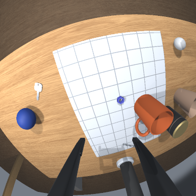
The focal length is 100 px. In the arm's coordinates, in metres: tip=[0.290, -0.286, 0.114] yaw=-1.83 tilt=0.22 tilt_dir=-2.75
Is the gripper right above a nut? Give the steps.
Nut: pixel (121, 101)
Where the gripper would land: (97, 94)
Gap right in the picture: about 0.070 m
Gap up in the picture: about -0.024 m
Picture right, in the arm's axes = (cos(yaw), sin(yaw)) = (cos(-1.83), sin(-1.83)) = (-0.256, -0.967)
Picture up, in the arm's axes = (-sin(yaw), cos(yaw)) = (0.967, -0.256)
Move = gap right * picture right + gap up * picture up = 0.070 * (-0.256, -0.967) + (-0.024) * (0.967, -0.256) = (-0.041, -0.062) m
Target = tip + move = (0.290, -0.286) + (-0.041, -0.062) = (0.249, -0.348) m
Distance to move = sqrt((-0.041)^2 + (-0.062)^2) = 0.074 m
Lined up (within 0.02 m)? 0.074 >= 0.02, so no
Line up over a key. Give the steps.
Key: pixel (38, 89)
Where the gripper would land: (97, 94)
Gap right in the picture: about -0.170 m
Gap up in the picture: about 0.024 m
Picture right, in the arm's axes = (cos(yaw), sin(yaw)) = (cos(-1.83), sin(-1.83)) = (-0.256, -0.967)
Picture up, in the arm's axes = (-sin(yaw), cos(yaw)) = (0.967, -0.256)
Move = gap right * picture right + gap up * picture up = -0.170 * (-0.256, -0.967) + 0.024 * (0.967, -0.256) = (0.067, 0.158) m
Target = tip + move = (0.290, -0.286) + (0.067, 0.158) = (0.357, -0.128) m
Distance to move = sqrt(0.067^2 + 0.158^2) = 0.172 m
Lined up before the move (within 0.02 m)? 0.172 >= 0.02, so no
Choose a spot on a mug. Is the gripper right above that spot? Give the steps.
Mug: pixel (150, 113)
Where the gripper would land: (97, 94)
Gap right in the picture: about 0.122 m
Gap up in the picture: about -0.023 m
Picture right, in the arm's axes = (cos(yaw), sin(yaw)) = (cos(-1.83), sin(-1.83)) = (-0.256, -0.967)
Picture up, in the arm's axes = (-sin(yaw), cos(yaw)) = (0.967, -0.256)
Move = gap right * picture right + gap up * picture up = 0.122 * (-0.256, -0.967) + (-0.023) * (0.967, -0.256) = (-0.053, -0.112) m
Target = tip + move = (0.290, -0.286) + (-0.053, -0.112) = (0.237, -0.398) m
Distance to move = sqrt((-0.053)^2 + (-0.112)^2) = 0.124 m
Lined up (within 0.02 m)? 0.124 >= 0.02, so no
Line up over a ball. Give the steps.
Ball: pixel (26, 118)
Where the gripper would land: (97, 94)
Gap right in the picture: about -0.204 m
Gap up in the picture: about -0.041 m
Picture right, in the arm's axes = (cos(yaw), sin(yaw)) = (cos(-1.83), sin(-1.83)) = (-0.256, -0.967)
Picture up, in the arm's axes = (-sin(yaw), cos(yaw)) = (0.967, -0.256)
Move = gap right * picture right + gap up * picture up = -0.204 * (-0.256, -0.967) + (-0.041) * (0.967, -0.256) = (0.013, 0.208) m
Target = tip + move = (0.290, -0.286) + (0.013, 0.208) = (0.303, -0.078) m
Distance to move = sqrt(0.013^2 + 0.208^2) = 0.208 m
Lined up before the move (within 0.02 m)? 0.208 >= 0.02, so no
